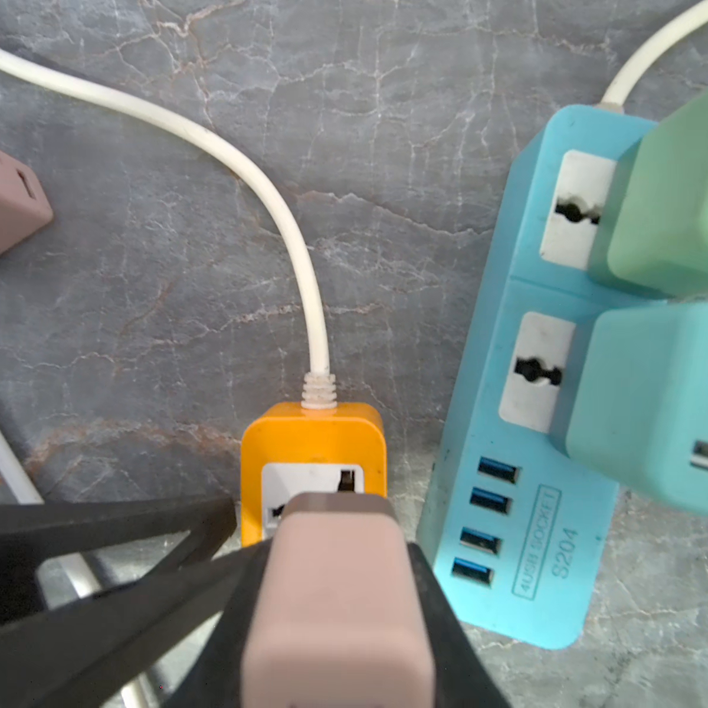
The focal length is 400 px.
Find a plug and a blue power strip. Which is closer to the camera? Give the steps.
Plug: at (679, 409), depth ≈ 8.0 cm
Blue power strip: at (514, 522), depth ≈ 12.6 cm
Compare the depths: 8.0 < 12.6
Closer: plug
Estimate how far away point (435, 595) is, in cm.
7.6
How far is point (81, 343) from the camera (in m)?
0.171
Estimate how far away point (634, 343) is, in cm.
9.5
